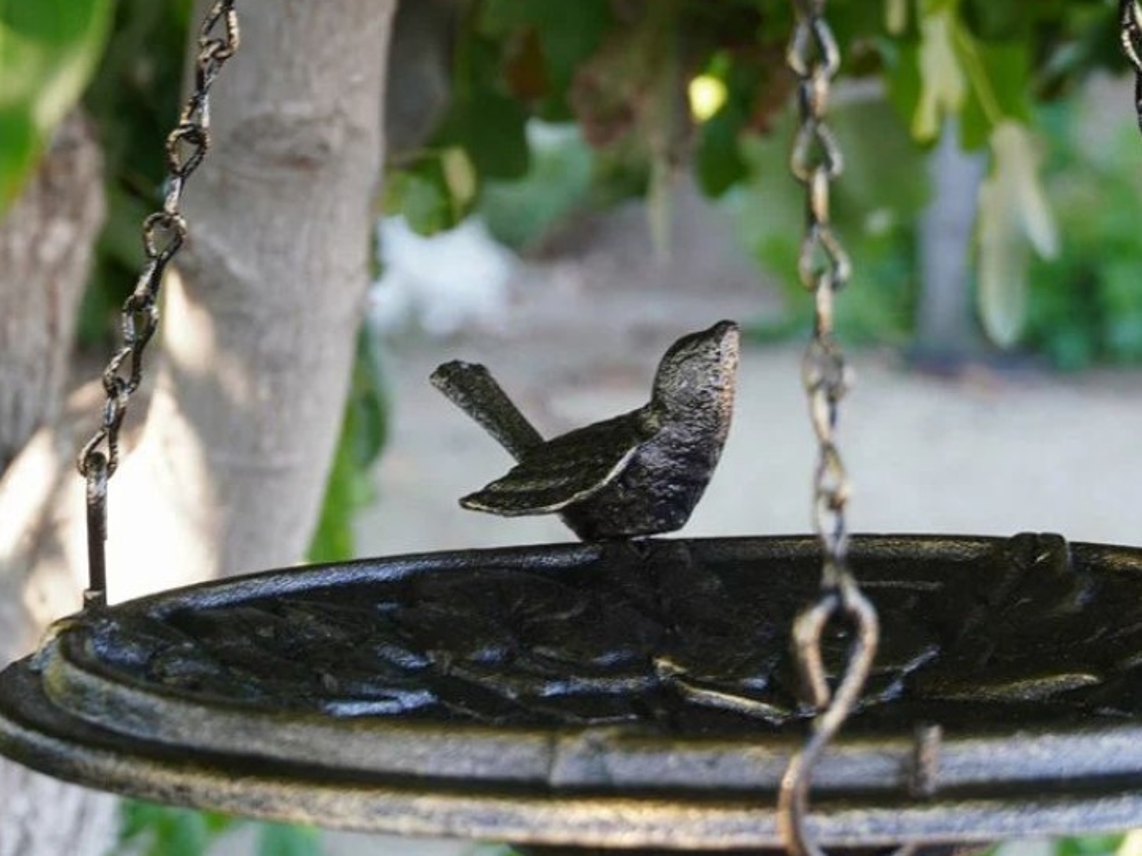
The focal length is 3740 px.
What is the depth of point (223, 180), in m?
0.998
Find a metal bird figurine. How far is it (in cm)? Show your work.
Pixel: (612, 450)
Opposite edges: (465, 496), (733, 412)
Size in pixels = √((733 − 465)² + (496 − 412)²) = 281 px
Physical size ≈ 6.3 cm
Depth = focal length × physical size / size in pixels = 3740 × 6.3 / 281 = 83.9 cm
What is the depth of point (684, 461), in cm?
83.5
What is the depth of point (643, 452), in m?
0.831
